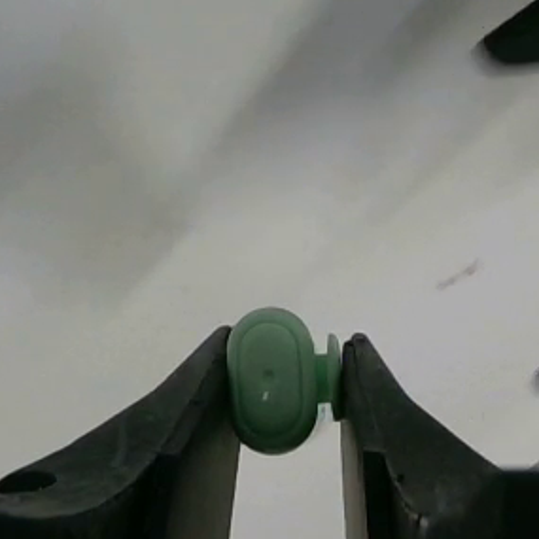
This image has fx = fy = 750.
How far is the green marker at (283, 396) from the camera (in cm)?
13.3
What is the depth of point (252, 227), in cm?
31.0
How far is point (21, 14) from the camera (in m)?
0.212
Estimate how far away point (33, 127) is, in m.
0.238
